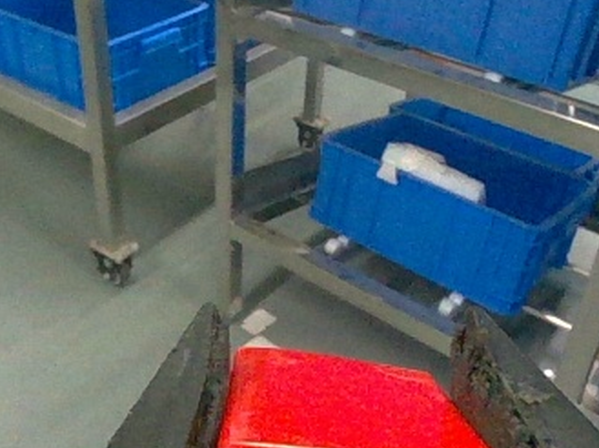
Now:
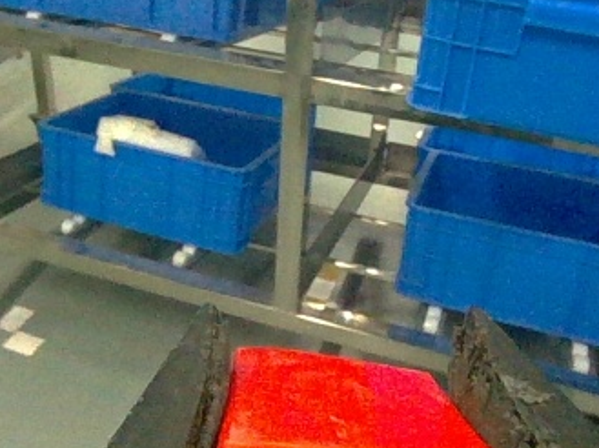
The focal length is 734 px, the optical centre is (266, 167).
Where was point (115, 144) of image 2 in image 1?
[399, 174]
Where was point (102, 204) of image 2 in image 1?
[372, 231]
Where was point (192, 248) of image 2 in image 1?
[459, 298]
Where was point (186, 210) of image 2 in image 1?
[463, 257]
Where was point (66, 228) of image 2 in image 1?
[330, 247]
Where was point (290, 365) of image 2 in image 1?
on the gripper
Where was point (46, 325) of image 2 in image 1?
[286, 335]
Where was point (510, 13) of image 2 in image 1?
out of view
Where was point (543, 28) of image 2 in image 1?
out of view
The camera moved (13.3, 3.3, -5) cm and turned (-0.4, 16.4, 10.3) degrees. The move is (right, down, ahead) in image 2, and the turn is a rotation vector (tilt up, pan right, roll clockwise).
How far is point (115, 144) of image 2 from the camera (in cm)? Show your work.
In image 1: (399, 174)
Lens distortion: small
With the camera's turn undone = (399, 174) rotated by (0.4, -16.4, -10.3) degrees = (187, 164)
Parallax in x = 187 - 115 = 72 px
Pixels from centre = 187 - 266 = -79 px
Depth = (focal length * move right - pixels from centre * move ahead) / parallax = (734 * 13.3 - (-79) * (-5)) / 72 = (9762.2 - 395) / 72 = 9367.2 / 72 = 130.1 cm
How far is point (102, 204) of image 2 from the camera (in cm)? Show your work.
In image 1: (372, 231)
Lens distortion: small
With the camera's turn undone = (372, 231) rotated by (0.4, -16.4, -10.3) degrees = (171, 225)
Parallax in x = 171 - 102 = 69 px
Pixels from centre = 171 - 266 = -95 px
Depth = (focal length * move right - pixels from centre * move ahead) / parallax = (734 * 13.3 - (-95) * (-5)) / 69 = (9762.2 - 475) / 69 = 9287.2 / 69 = 134.6 cm
